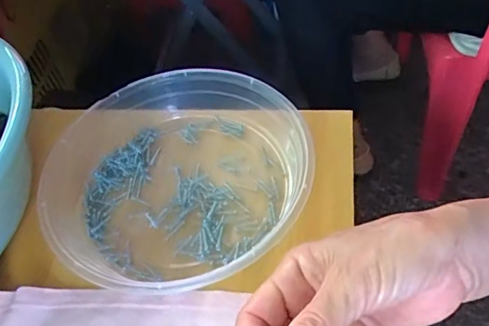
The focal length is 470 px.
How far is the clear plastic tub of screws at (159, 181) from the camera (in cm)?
37.1
